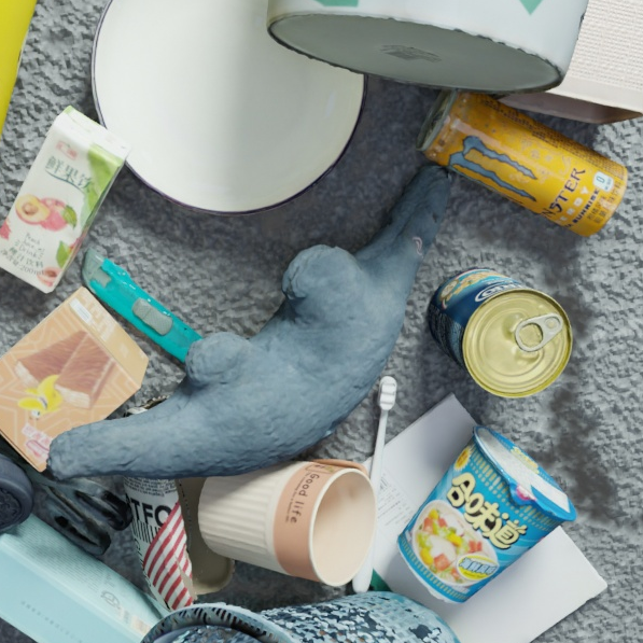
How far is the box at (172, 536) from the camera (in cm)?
75.5
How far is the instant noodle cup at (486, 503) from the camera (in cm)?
74.1
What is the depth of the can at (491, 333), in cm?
71.2
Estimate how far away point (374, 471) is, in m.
0.761
